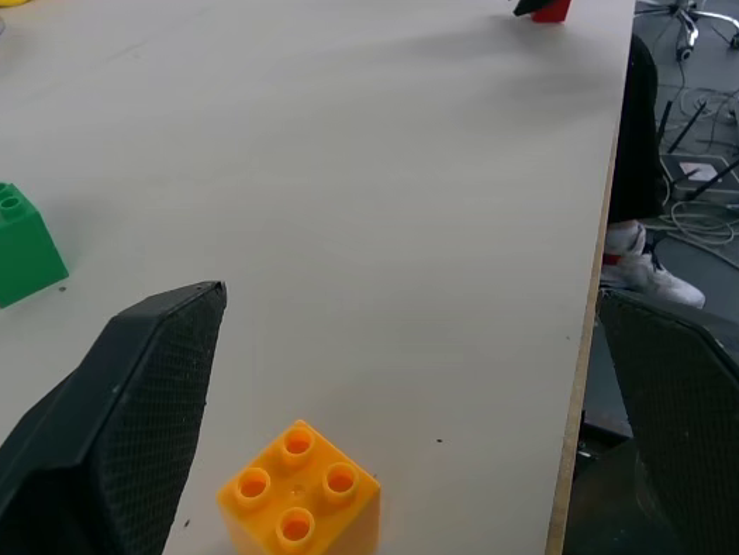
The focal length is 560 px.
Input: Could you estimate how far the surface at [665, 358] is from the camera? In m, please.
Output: The camera is 0.081 metres from the surface at [665, 358].
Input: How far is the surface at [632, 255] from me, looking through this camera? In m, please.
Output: Close to 1.232 metres.
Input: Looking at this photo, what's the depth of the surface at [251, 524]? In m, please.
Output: The camera is 0.135 metres from the surface at [251, 524].
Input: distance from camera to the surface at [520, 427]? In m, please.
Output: It's 0.192 metres away.
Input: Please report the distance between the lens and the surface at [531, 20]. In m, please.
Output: 0.501 metres from the camera.
